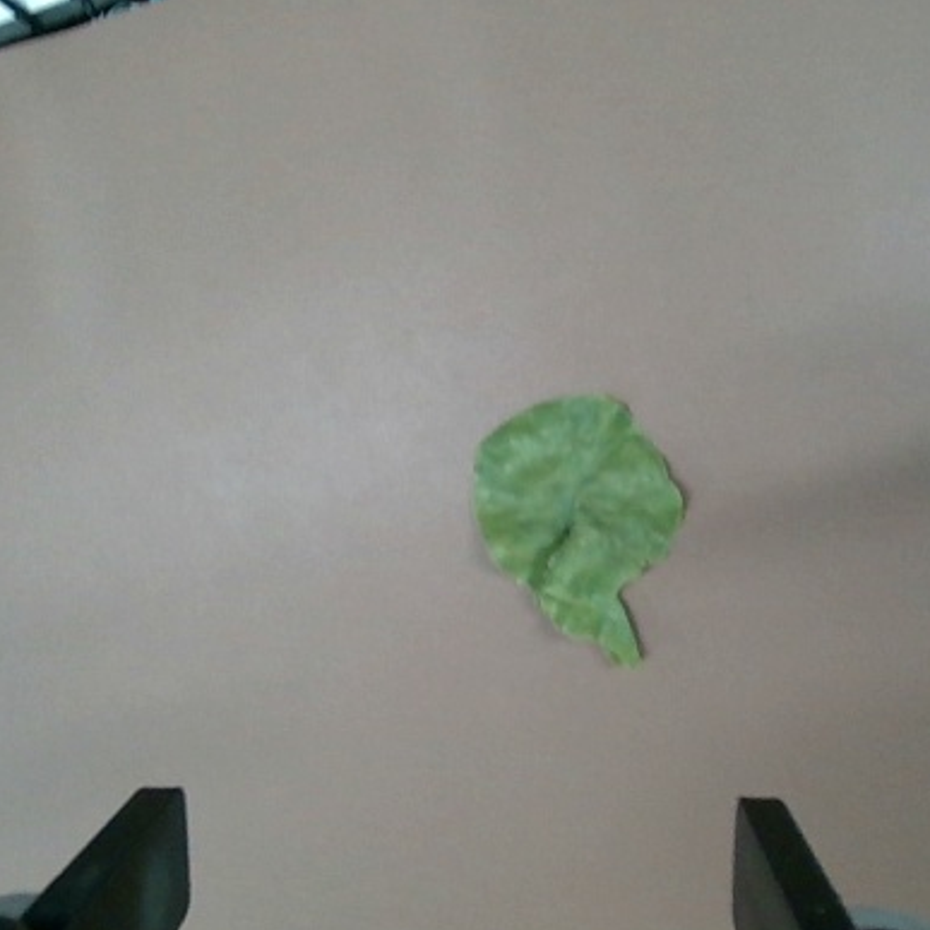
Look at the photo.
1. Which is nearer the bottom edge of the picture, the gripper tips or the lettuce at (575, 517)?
the gripper tips
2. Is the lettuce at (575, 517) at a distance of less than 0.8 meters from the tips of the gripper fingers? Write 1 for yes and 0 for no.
1
